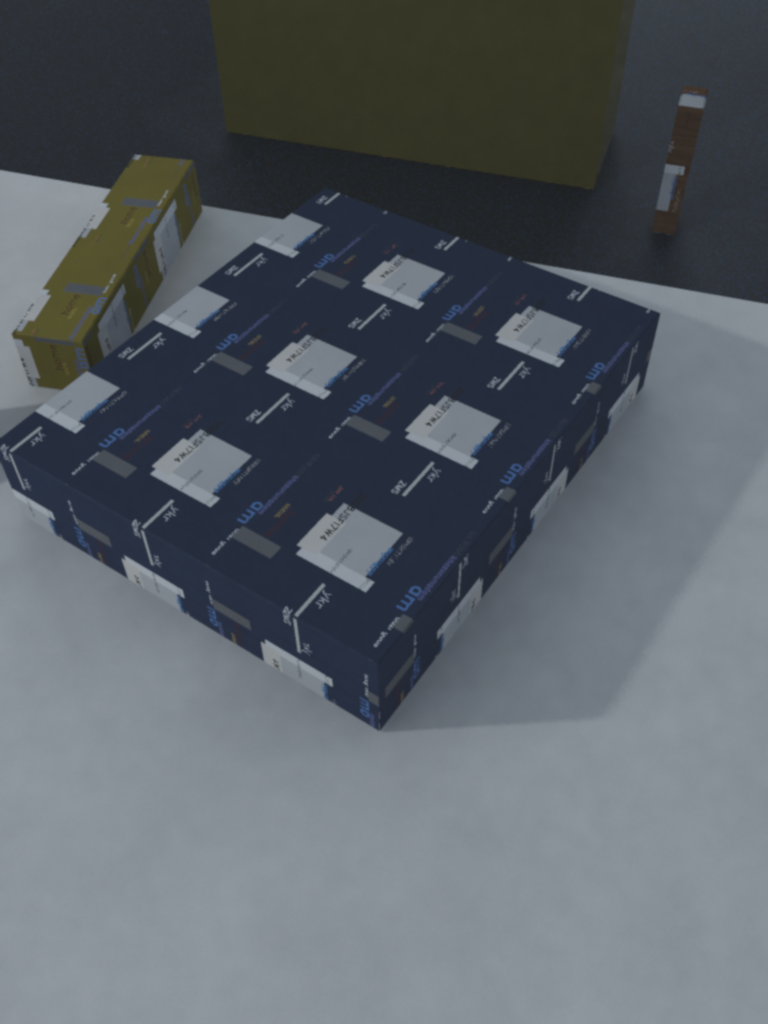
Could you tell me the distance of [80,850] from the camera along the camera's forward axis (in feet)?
1.367

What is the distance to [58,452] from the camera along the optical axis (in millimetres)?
489

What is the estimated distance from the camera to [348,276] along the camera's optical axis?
577mm

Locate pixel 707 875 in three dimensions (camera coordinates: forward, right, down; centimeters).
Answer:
(40.7, 12.8, 14.4)

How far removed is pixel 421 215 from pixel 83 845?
191.9 cm

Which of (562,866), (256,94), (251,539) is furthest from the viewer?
(256,94)

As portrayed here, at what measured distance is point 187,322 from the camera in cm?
55.2

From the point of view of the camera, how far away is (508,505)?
0.467 m

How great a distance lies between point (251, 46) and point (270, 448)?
2.002 metres

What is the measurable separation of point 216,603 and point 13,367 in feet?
0.801

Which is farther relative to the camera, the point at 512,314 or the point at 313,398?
the point at 512,314

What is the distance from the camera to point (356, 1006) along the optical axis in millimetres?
376

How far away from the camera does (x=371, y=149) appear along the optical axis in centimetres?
231.5

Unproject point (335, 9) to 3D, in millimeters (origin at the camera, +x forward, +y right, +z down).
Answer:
(2104, -99, -1028)

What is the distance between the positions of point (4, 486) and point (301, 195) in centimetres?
180.5

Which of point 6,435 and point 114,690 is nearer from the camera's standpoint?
point 114,690

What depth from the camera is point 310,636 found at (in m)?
0.428

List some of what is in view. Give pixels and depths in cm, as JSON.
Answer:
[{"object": "box", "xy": [110, 272], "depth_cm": 60.6}]
